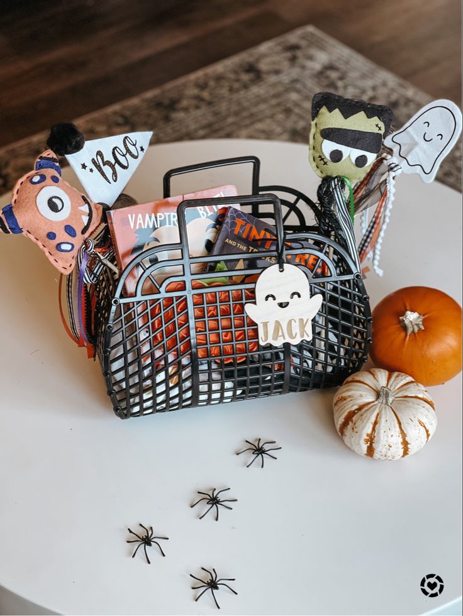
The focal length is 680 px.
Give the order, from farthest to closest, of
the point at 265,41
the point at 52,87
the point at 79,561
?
1. the point at 265,41
2. the point at 52,87
3. the point at 79,561

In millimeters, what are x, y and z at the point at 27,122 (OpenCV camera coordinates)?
(-647, -587, 2154)

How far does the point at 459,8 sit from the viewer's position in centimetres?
300

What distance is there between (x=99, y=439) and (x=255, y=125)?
1745 millimetres

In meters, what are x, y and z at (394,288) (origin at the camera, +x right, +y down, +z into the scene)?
(0.27, -0.03, 1.12)

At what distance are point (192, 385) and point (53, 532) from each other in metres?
0.24

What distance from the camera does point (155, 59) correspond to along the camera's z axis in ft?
8.46

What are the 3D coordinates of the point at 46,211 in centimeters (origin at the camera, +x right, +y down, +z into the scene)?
(-22, -11, 80)

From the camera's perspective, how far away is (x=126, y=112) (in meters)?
2.39

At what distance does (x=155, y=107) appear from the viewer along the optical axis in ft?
7.98

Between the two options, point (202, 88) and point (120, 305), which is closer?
point (120, 305)

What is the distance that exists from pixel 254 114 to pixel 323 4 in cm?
88

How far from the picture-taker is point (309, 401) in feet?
3.17

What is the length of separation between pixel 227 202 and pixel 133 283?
6.5 inches

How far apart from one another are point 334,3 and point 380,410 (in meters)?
2.62

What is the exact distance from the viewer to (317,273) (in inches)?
35.1

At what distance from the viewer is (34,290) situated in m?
1.11

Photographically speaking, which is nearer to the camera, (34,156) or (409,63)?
(34,156)

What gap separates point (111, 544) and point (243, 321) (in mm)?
311

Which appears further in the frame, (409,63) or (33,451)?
(409,63)

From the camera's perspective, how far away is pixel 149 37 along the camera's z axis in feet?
8.61

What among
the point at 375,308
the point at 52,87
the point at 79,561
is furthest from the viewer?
the point at 52,87

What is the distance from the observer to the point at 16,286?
3.65 ft
